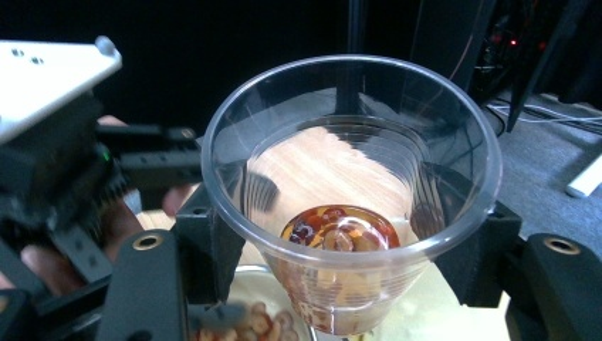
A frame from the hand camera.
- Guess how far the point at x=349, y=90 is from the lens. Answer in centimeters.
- ~12.7 cm
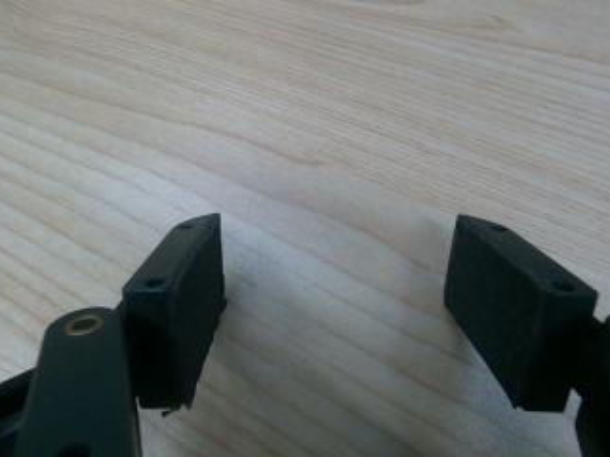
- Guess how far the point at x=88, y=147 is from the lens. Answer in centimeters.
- ~13.5 cm
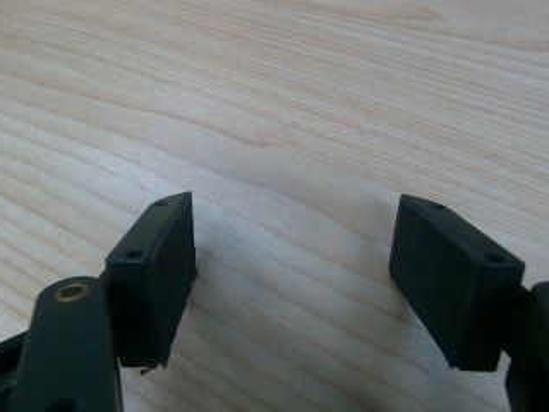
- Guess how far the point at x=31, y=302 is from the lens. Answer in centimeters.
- ~10.4 cm
